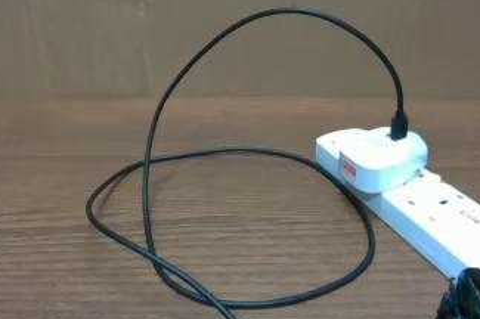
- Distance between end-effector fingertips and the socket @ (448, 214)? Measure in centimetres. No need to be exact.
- 31 centimeters
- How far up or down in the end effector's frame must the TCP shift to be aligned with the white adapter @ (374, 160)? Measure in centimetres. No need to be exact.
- Down by 12 centimeters
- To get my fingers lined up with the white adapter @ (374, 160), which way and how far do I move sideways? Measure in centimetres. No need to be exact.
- Right by 12 centimeters
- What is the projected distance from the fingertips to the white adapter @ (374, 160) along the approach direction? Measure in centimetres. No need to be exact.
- 26 centimeters
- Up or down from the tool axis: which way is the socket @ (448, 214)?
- Down
